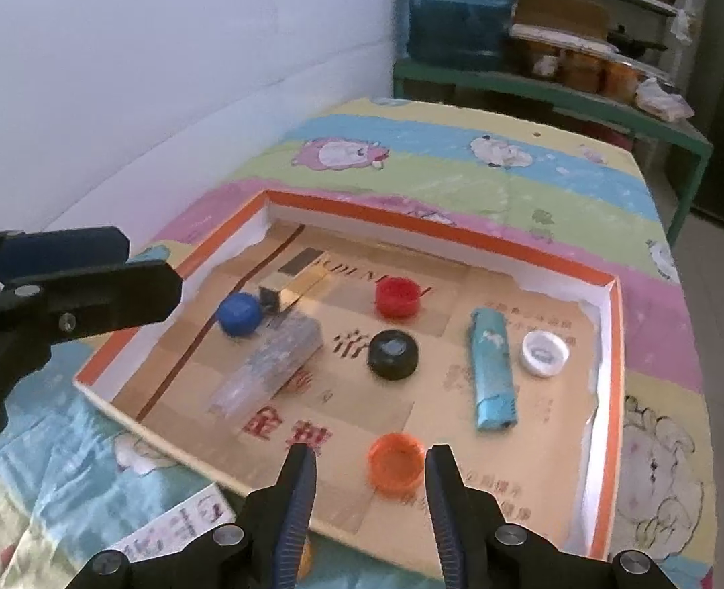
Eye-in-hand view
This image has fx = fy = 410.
Check whether the orange cap at pixel [395, 462] lies at a greater depth than the orange-rimmed shallow box at pixel [448, 328]. Return a boolean.
Answer:
false
Between the black cap at pixel [393, 352] and the red cap at pixel [400, 297], which is nearer the lens?
Answer:
the black cap
Are the camera and the gold-brown box at pixel [288, 289] separated by more than 20 cm? Return a boolean.
Answer:
true
How far apart, point to point, are the red cap at pixel [400, 297] and point [604, 496]?
Answer:
17.4 cm
Find the distance between the teal packet at pixel [490, 377] and the camera.
Answer:
22.2 cm
Which is the more distant of point [665, 299] and point [696, 360]?
Answer:
point [665, 299]
Give the depth of point [110, 59] relative to the camera.
Answer:
26.9 cm
Distance from camera: which is greater, point [241, 579] or the white cap at pixel [544, 352]?
Answer:
the white cap at pixel [544, 352]
